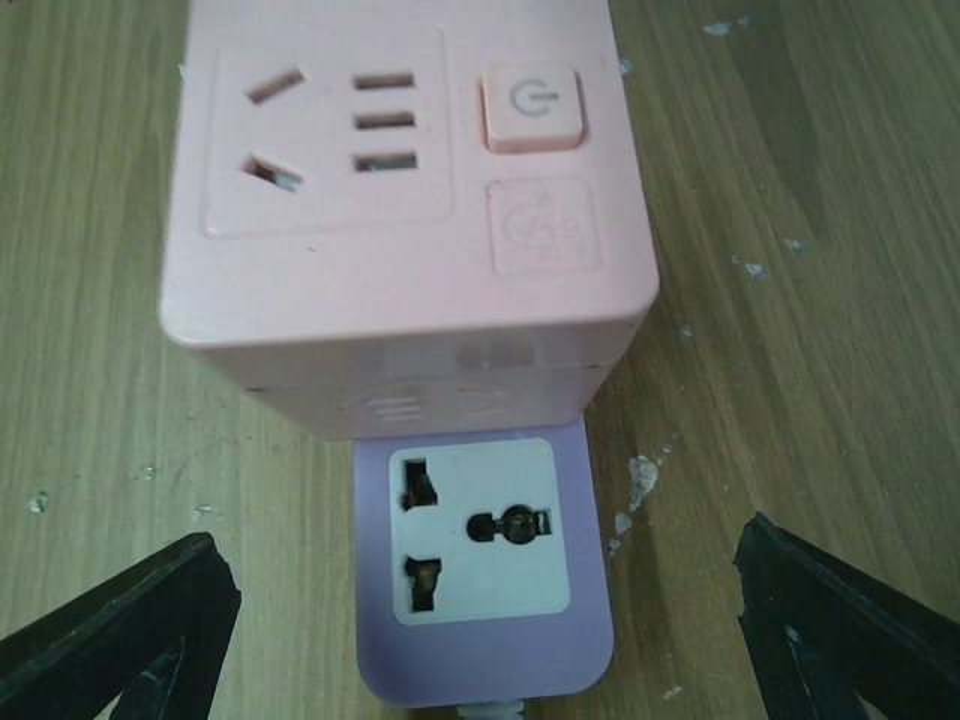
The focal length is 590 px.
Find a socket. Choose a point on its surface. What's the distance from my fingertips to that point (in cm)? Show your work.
Where the fingertips would meet: pixel (485, 564), depth ≈ 9.6 cm
Socket: pixel (474, 509), depth ≈ 11.7 cm
Ahead = object depth − fingertip depth = 11.7 − 9.6 = 2.1 cm
Right of the fingertips ≈ -0.2 cm
Down from the fingertips ≈ -0.4 cm
Straight-line distance = √(ahead² + right² + down²) = √(2.1² + (-0.2)² + (-0.4)²) = 2.1 cm
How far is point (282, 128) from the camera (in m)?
0.07
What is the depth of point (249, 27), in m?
0.08
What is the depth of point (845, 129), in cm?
18.3
